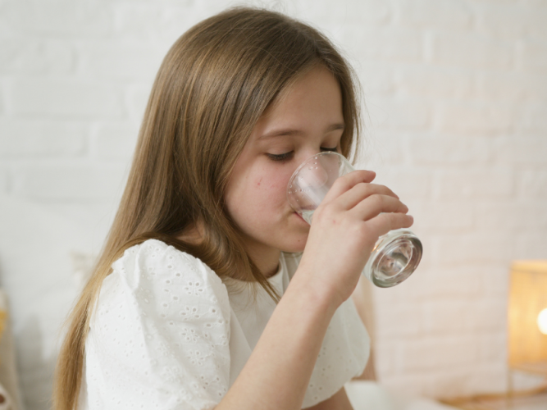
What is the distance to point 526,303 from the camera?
146 cm

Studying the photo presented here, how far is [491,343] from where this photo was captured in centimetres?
165

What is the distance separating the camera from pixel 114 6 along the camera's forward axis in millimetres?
1265

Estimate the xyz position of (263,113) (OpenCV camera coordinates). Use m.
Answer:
(-0.01, -0.11, 0.66)

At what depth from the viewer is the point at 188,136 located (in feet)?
2.33

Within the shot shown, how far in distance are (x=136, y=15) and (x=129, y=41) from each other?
7 cm

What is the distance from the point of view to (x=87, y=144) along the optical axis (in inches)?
49.4

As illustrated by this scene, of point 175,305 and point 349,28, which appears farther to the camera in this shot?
point 349,28

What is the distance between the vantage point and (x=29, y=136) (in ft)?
3.97

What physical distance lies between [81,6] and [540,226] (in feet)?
4.83

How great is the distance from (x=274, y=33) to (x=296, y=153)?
182mm

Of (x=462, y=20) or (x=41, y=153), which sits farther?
(x=462, y=20)

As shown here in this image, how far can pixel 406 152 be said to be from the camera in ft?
4.98

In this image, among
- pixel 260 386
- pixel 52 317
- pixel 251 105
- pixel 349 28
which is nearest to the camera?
pixel 260 386

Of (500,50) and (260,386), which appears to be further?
(500,50)

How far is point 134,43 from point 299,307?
3.21 ft

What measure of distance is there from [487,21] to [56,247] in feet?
4.48

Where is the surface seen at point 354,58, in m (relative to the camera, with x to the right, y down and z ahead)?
(0.21, -0.37, 1.34)

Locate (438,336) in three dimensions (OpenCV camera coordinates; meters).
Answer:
(0.49, 0.39, 1.58)

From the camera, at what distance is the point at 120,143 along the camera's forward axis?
4.20 feet

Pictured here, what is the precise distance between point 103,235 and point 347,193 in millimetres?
832

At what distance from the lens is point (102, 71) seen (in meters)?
1.26

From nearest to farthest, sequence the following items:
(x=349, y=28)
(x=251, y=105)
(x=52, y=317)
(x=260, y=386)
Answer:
(x=260, y=386) → (x=251, y=105) → (x=52, y=317) → (x=349, y=28)
